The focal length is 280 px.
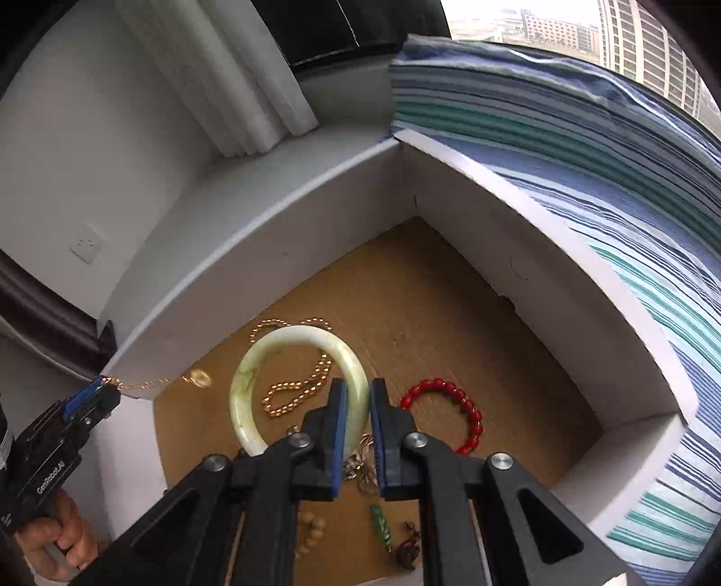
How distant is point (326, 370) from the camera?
0.235m

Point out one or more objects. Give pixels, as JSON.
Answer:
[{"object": "red bead bracelet", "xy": [464, 410]}, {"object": "striped blue-green cushion", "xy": [609, 180]}, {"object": "thin gold chain", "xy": [149, 384]}, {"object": "pale green jade bangle", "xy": [253, 374]}]

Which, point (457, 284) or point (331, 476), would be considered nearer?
point (331, 476)

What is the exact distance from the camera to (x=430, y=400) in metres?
0.194

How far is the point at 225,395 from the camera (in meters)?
0.257

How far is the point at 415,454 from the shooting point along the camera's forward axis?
0.244ft

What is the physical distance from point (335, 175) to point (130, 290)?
1.999 feet

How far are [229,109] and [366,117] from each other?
319mm

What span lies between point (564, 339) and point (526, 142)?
307mm

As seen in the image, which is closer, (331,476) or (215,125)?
(331,476)

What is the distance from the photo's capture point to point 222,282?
24.2 centimetres

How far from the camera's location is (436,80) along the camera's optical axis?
0.307 metres

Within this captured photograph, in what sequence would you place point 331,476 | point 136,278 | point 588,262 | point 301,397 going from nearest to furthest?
1. point 331,476
2. point 588,262
3. point 301,397
4. point 136,278

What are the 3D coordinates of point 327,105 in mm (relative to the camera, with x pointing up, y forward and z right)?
(448, 484, -65)

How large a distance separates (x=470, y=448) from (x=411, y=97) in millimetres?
490

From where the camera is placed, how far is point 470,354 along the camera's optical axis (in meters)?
0.200

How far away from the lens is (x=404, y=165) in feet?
0.762

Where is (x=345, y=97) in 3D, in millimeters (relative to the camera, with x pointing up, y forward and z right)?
(436, 444, -23)
